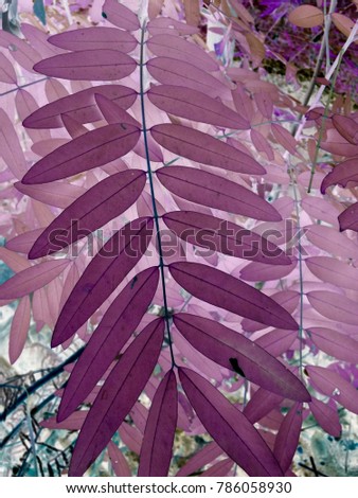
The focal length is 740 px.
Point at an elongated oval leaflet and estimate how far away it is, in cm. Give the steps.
Pixel: (118, 396)
Edge pixels: (71, 475), (162, 320)
Size in pixels = √((162 - 71)² + (475 - 320)²) = 180 px
Actual size ≈ 7.7 cm
Depth = focal length × actual size / size in pixels = 740 × 7.7 / 180 = 31.7 cm
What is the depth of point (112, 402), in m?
0.316
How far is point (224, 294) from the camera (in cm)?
33.5
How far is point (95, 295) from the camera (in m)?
0.323
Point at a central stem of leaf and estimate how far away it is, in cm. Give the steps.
Pixel: (153, 191)
Edge pixels: (143, 22), (172, 362)
Size in pixels = √((172 - 143)² + (362 - 22)²) = 341 px
Actual size ≈ 16.2 cm
Depth = focal length × actual size / size in pixels = 740 × 16.2 / 341 = 35.2 cm
